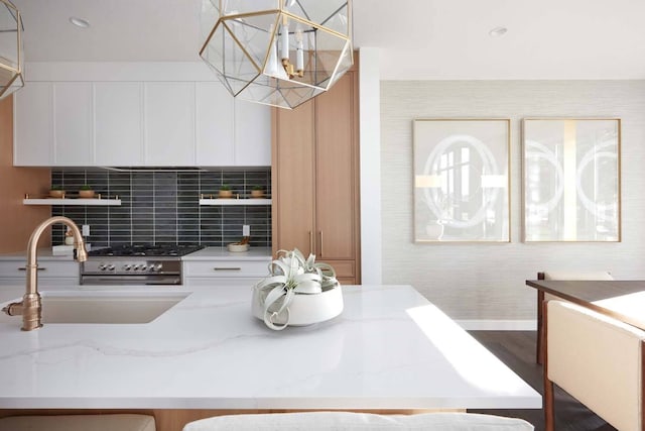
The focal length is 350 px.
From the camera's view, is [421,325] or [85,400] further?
[421,325]

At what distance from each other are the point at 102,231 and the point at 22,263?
0.71 metres

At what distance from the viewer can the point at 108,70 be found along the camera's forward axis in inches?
119

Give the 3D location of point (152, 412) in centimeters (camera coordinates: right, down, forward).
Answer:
(-47, 54, 96)

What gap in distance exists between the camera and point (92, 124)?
9.92 ft

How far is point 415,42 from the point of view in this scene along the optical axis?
2.73m

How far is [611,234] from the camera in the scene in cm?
345

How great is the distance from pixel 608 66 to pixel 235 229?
3.81 m

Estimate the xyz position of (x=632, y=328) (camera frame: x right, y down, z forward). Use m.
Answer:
(1.23, 0.45, 1.39)

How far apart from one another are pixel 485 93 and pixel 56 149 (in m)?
4.02

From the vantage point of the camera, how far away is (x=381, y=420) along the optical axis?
1.66 feet

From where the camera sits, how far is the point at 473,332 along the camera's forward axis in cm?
345

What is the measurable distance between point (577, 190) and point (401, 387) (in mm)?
3644

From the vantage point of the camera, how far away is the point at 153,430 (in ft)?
3.01

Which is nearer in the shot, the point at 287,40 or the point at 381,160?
the point at 287,40

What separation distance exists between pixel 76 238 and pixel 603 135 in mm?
4346

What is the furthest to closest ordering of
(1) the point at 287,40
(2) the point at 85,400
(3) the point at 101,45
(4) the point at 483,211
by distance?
(4) the point at 483,211 → (3) the point at 101,45 → (1) the point at 287,40 → (2) the point at 85,400

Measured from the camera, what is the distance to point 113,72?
9.93 feet

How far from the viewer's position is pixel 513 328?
11.4 feet

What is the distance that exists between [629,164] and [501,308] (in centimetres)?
191

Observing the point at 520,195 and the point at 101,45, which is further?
the point at 520,195

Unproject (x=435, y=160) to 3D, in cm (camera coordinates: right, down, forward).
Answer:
(113, -54, 349)

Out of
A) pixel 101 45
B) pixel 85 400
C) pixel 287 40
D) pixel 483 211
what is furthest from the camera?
pixel 483 211
